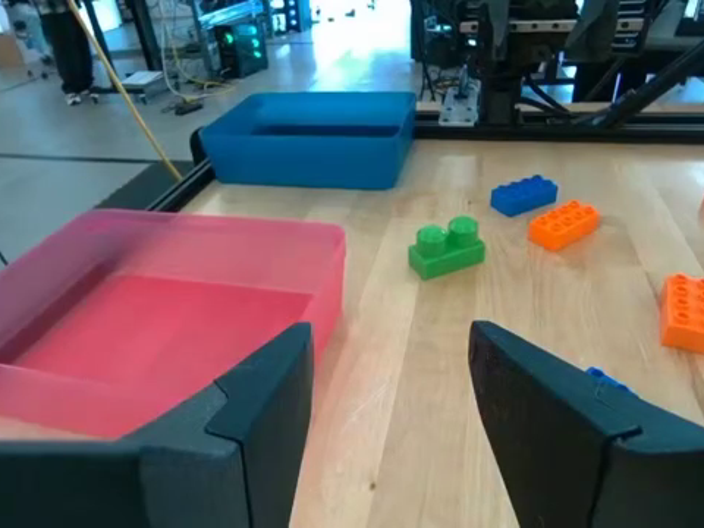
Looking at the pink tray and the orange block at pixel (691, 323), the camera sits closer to the orange block.
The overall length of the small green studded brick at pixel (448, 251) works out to 62 mm.
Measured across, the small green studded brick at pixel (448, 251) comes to 41 mm.
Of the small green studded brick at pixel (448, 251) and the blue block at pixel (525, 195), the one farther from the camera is the blue block.
